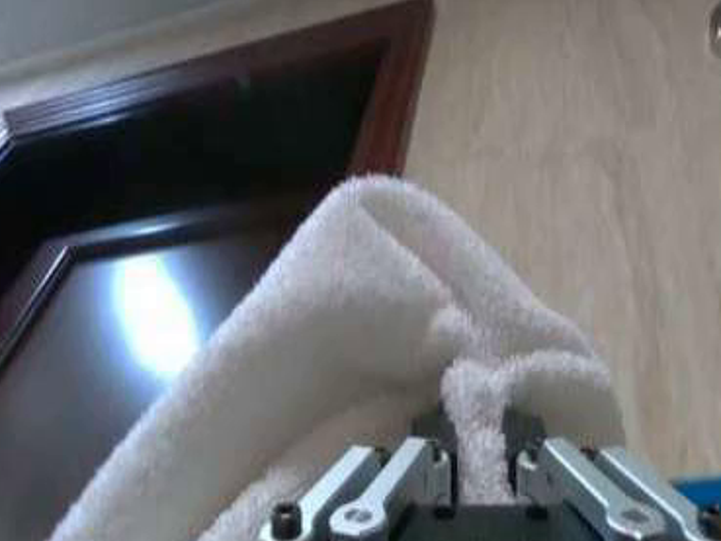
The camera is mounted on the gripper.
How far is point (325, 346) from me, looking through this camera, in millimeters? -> About 233 mm.
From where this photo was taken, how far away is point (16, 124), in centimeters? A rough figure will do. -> About 121 cm.
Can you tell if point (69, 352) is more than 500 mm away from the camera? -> Yes.
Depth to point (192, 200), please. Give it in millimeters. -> About 1098 mm.
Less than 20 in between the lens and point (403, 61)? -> No.
